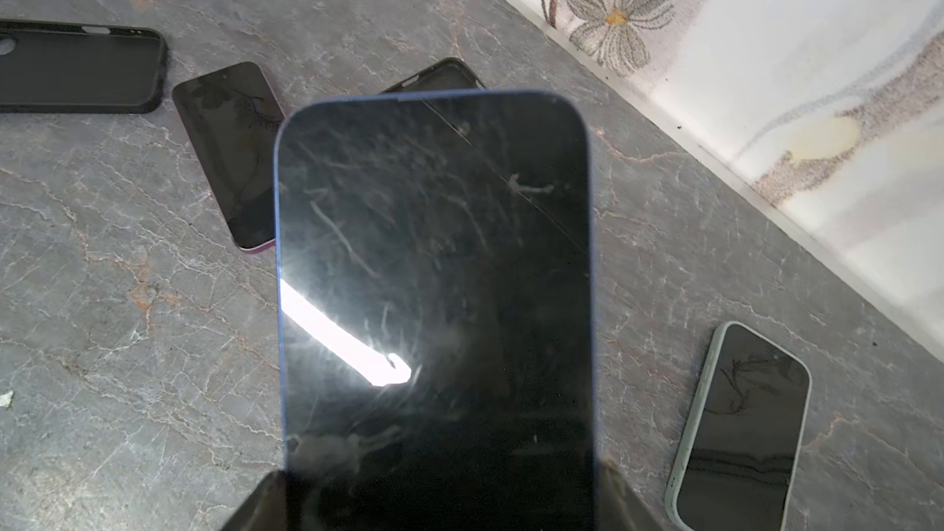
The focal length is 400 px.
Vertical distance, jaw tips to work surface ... 177 mm
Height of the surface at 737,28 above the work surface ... 71 mm
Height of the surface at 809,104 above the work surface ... 59 mm
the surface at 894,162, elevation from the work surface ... 63 mm
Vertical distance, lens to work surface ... 282 mm
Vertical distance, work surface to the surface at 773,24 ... 87 mm
